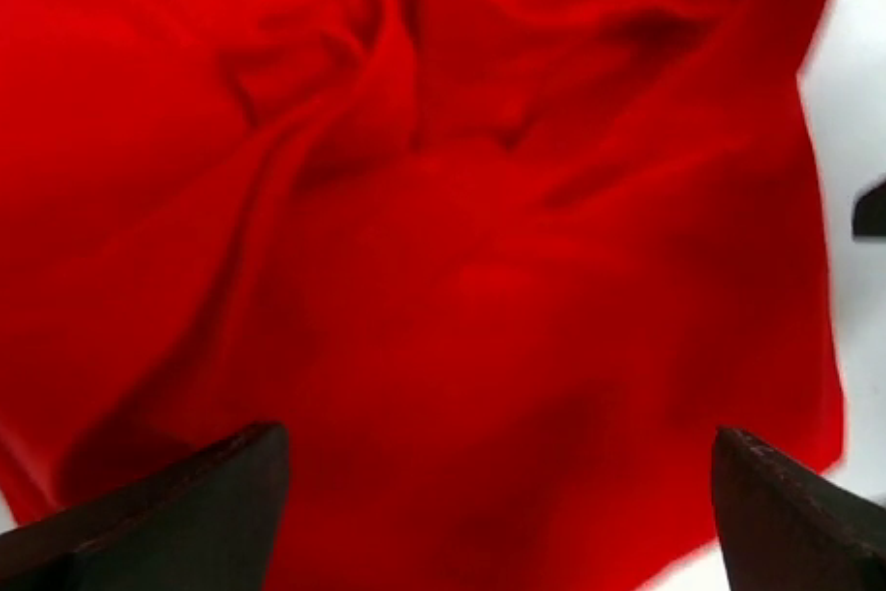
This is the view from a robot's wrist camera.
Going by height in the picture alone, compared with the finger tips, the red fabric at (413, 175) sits higher.
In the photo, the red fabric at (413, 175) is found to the left of the gripper.
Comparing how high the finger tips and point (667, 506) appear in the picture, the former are higher.
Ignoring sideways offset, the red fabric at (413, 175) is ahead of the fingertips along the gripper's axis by 5.9 centimeters.
